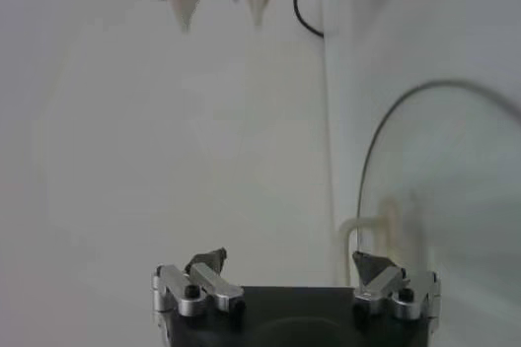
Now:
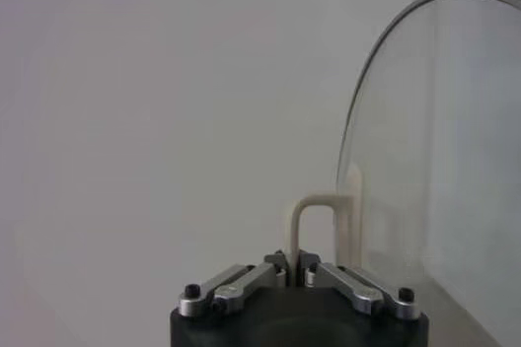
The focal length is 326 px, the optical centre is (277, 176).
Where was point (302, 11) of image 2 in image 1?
[196, 104]
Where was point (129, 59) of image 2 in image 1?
[13, 149]
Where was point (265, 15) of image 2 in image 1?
[160, 107]
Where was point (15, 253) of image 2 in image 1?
out of view
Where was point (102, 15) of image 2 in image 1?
out of view
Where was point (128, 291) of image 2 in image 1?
out of view
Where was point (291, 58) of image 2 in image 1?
[185, 147]
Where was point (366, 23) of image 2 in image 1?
[258, 114]
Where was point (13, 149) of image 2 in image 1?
out of view
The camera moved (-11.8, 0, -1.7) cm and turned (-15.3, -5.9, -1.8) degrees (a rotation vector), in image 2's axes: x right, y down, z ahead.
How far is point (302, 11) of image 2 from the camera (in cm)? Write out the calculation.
Same point in image 1: (196, 104)
Lens distortion: small
With the camera's turn undone = (196, 104) rotated by (15.3, 5.9, 1.8) degrees = (229, 5)
Parallax in x = 229 - 302 = -73 px
Pixels from centre = 229 - 277 = -48 px
Depth = (focal length * move right - pixels from centre * move ahead) / parallax = (326 * (-11.8) - (-48) * (-1.7)) / (-73) = (-3846.8 - 81.6) / (-73) = -3928.4 / (-73) = 53.8 cm
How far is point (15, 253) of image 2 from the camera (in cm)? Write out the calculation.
Same point in image 1: out of view, so can't triangulate
Depth ≈ 57.8 cm
